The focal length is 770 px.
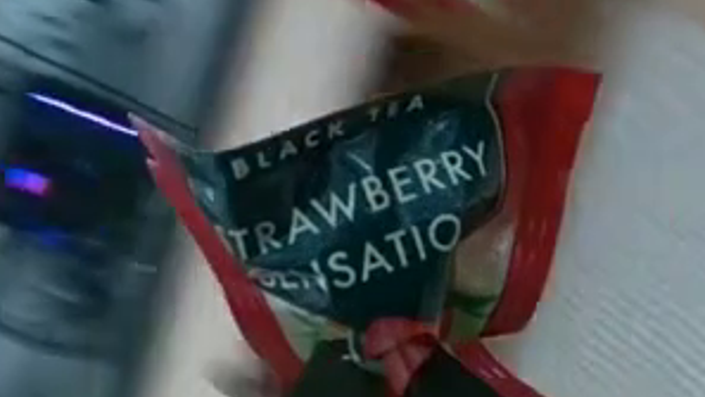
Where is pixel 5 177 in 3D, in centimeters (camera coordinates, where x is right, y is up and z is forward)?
(-113.1, 6.9, 242.8)

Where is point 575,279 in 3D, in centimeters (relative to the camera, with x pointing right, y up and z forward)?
(7.7, -2.9, 27.5)

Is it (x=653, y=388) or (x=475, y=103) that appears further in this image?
(x=653, y=388)

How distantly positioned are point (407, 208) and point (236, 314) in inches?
1.06

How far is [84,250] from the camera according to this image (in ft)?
7.759

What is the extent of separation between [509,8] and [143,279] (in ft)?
7.235

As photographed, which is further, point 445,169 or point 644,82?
point 644,82

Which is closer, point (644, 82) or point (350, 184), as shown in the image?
point (350, 184)

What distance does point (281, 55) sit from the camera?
18.72 inches

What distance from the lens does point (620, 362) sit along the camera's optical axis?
0.826 feet

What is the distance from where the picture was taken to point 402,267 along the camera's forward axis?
10.0 centimetres

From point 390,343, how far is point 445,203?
20 millimetres

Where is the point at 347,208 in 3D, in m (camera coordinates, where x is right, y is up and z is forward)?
(-0.001, -0.001, 0.102)

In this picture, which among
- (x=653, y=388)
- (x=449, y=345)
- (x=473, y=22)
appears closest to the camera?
(x=449, y=345)

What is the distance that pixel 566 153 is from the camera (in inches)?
4.23

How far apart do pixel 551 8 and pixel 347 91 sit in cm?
16.1

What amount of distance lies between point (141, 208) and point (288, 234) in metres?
2.459

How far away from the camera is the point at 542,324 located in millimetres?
279

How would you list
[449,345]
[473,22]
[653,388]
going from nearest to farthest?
[449,345] → [653,388] → [473,22]

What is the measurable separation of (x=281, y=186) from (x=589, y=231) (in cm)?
19.8

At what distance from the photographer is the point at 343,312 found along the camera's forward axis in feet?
0.328

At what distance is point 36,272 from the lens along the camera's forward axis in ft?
8.021

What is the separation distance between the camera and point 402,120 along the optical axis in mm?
104
